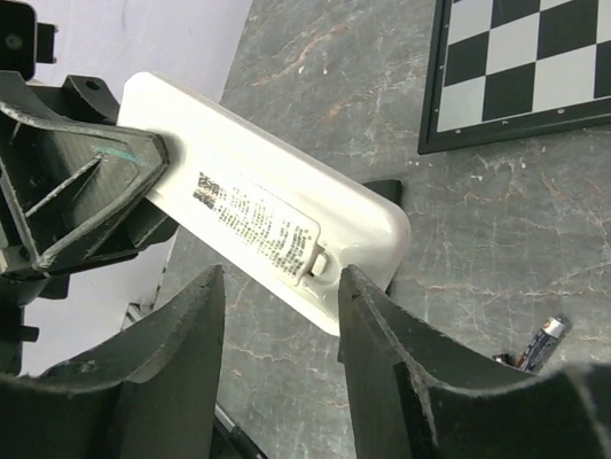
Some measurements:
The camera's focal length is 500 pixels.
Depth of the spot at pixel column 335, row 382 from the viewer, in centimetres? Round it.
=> 42cm
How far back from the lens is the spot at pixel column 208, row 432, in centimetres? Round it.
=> 11cm
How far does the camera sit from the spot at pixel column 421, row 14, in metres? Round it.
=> 0.44m
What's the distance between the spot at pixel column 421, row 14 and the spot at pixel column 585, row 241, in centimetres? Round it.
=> 25cm
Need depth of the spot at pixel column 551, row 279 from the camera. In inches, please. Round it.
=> 12in
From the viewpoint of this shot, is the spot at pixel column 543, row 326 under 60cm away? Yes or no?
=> Yes
